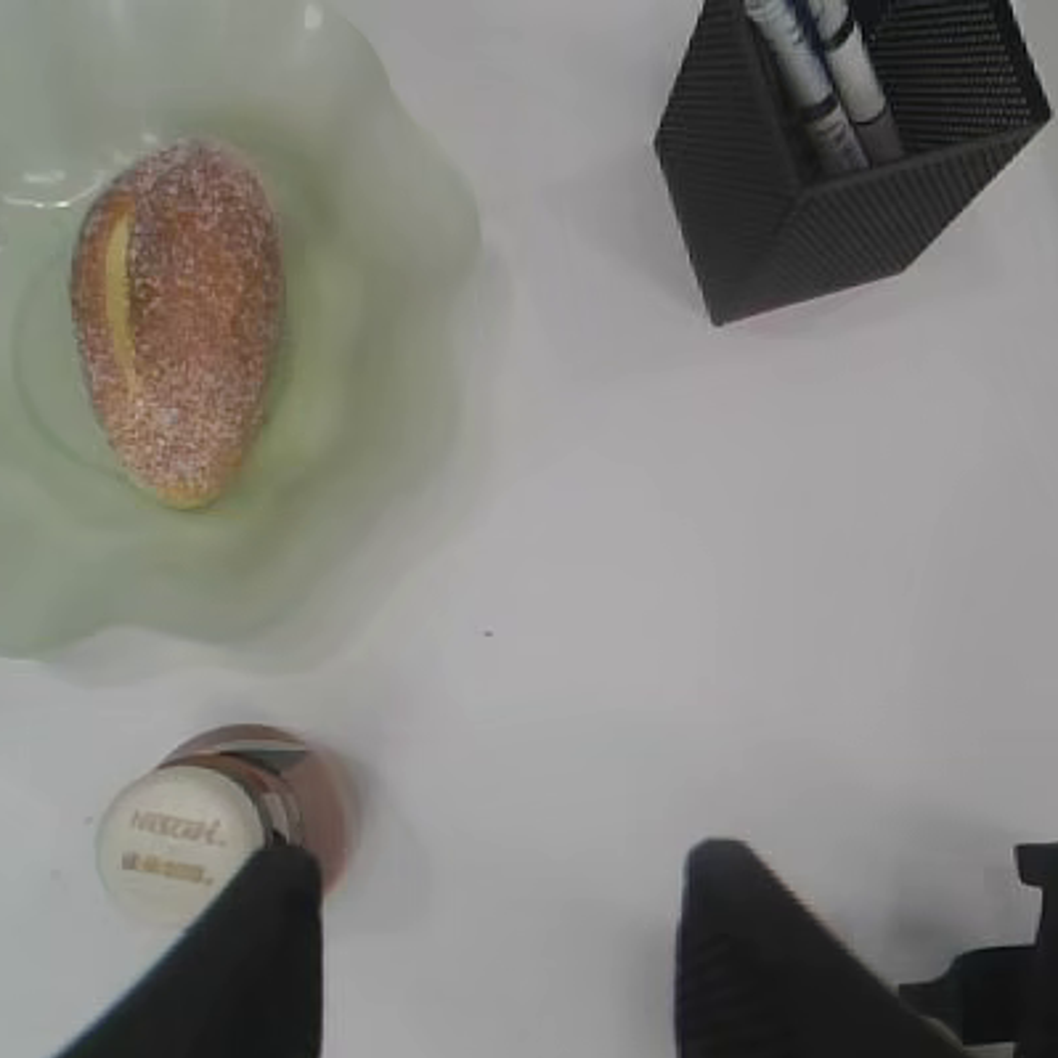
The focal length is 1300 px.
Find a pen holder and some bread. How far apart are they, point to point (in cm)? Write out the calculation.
Pen holder: pixel (778, 232), depth ≈ 37.4 cm
Bread: pixel (176, 290), depth ≈ 38.0 cm
Difference across the image ≈ 17.4 cm
Depth difference = 38.0 - 37.4 = 0.6 cm
Distance = √(difference across the image² + depth difference²) = √(17.4² + 0.6²) = 17.4 cm
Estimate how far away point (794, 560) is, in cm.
44.4
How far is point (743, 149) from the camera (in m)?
0.379
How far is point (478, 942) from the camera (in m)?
0.422
